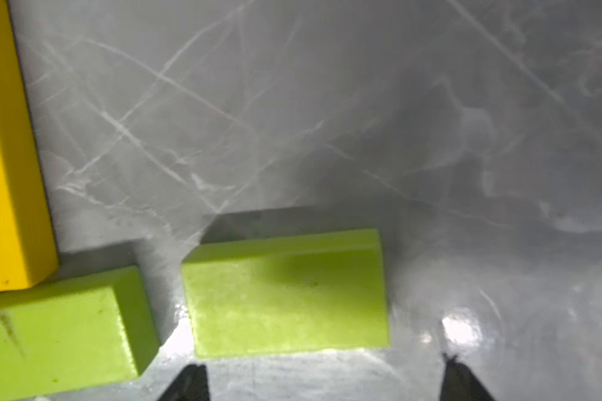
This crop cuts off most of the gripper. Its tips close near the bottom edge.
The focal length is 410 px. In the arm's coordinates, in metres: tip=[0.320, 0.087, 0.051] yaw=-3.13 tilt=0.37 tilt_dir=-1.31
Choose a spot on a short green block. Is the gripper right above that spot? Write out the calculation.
Short green block: at (292, 293)
Where the gripper would land: (321, 329)
Gap right in the image ≈ -0.009 m
Gap up in the image ≈ 0.010 m
Image right, in the arm's axes = (cos(yaw), sin(yaw)) = (cos(-3.13), sin(-3.13)) = (-1.000, -0.012)
Image up, in the arm's axes = (-sin(yaw), cos(yaw)) = (0.012, -1.000)
Move = gap right × image right + gap up × image up = -0.009 × (-1.000, -0.012) + 0.010 × (0.012, -1.000) = (0.009, -0.010) m
Goal = tip + move = (0.320, 0.087) + (0.009, -0.010) = (0.329, 0.077) m
Distance to move = √(0.009² + (-0.010)²) = 0.013 m
Lined up (within 0.02 m)? 0.013 < 0.02, so yes
